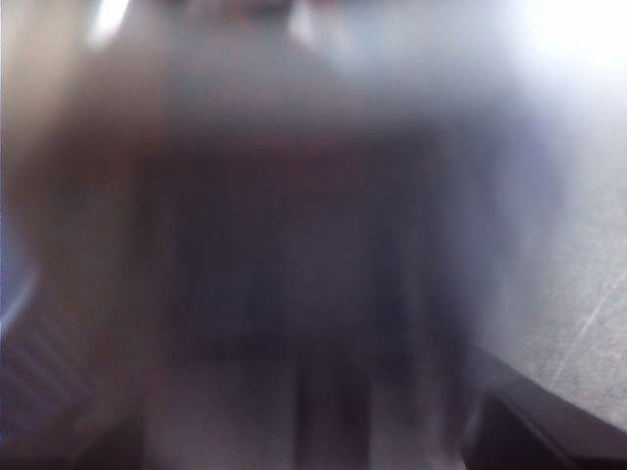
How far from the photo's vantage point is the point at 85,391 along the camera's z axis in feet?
0.443

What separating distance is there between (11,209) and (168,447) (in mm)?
135

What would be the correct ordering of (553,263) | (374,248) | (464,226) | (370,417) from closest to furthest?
(370,417) → (374,248) → (464,226) → (553,263)

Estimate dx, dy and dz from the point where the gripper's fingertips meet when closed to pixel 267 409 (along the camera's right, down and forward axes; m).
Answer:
(-0.017, 0.023, 0.009)

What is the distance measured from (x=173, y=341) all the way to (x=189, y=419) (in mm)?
46

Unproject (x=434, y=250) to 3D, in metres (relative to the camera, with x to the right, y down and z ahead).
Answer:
(0.047, 0.007, 0.183)

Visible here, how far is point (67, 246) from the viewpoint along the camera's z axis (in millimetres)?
168

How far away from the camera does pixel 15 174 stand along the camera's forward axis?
0.191 metres

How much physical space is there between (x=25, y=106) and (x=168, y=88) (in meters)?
0.073

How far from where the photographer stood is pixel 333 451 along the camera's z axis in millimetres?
127

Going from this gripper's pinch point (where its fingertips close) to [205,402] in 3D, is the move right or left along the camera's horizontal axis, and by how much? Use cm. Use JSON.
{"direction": "left", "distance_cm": 3.6}

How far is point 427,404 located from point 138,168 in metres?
0.173

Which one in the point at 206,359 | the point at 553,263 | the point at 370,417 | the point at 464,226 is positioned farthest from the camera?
the point at 553,263

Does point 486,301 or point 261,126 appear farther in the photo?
point 261,126

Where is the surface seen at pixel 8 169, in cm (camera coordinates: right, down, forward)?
(-13.6, -2.8, 19.2)

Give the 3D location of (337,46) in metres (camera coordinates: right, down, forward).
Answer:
(0.009, -0.109, 0.257)

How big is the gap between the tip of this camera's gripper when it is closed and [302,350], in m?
0.024

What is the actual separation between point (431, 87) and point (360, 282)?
6.64 inches

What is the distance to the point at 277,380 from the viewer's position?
0.451ft

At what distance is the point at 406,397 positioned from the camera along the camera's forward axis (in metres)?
0.136

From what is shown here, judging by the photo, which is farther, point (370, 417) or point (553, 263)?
point (553, 263)

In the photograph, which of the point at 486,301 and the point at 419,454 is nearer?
the point at 419,454

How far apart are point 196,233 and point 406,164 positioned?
100 mm

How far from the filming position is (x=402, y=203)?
0.192 m

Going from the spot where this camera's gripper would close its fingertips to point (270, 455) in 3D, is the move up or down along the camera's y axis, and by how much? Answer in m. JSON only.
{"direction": "down", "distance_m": 0.033}

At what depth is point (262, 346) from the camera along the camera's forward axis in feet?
0.472

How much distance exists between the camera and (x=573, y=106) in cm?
30.8
